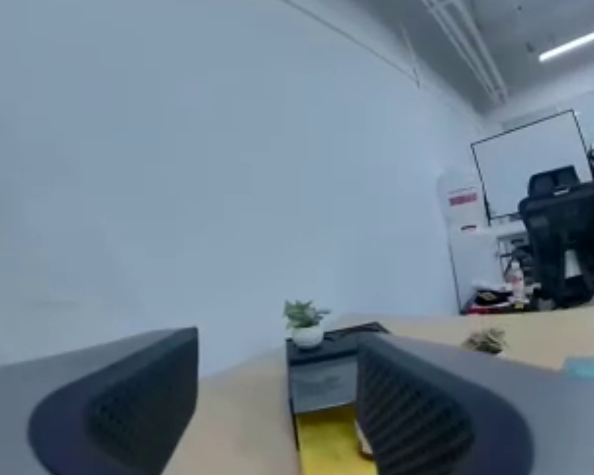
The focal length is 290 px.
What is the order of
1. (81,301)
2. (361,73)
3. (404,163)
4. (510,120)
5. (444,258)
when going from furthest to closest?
(510,120) > (444,258) > (404,163) > (361,73) > (81,301)

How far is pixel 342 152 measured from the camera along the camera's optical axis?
1283 millimetres

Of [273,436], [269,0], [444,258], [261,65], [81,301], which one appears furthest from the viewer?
[444,258]

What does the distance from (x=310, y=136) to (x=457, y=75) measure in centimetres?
466.3

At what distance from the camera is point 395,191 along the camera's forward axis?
1595 millimetres

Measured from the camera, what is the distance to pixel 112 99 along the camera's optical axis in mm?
605

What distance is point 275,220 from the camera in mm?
946

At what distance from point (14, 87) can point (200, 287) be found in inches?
26.04

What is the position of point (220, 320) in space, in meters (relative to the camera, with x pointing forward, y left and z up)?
(0.763, 0.197, -0.223)

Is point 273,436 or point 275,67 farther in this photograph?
point 275,67

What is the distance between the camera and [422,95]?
239.7cm

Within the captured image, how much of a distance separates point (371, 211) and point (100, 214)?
3.707ft

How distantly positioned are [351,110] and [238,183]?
0.87 m

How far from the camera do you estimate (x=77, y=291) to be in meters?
0.53

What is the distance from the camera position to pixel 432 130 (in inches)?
93.28

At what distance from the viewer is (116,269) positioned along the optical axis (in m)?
0.59

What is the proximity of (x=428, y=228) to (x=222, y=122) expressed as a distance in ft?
5.00

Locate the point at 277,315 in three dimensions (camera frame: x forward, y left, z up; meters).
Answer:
(0.901, 0.058, -0.237)

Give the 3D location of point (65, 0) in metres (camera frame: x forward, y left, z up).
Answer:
(0.499, 0.624, 0.618)

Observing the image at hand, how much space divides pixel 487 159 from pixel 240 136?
11.504 ft

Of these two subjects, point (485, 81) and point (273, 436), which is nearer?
point (273, 436)

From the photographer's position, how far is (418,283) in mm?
1637

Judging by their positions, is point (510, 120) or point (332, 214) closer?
point (332, 214)
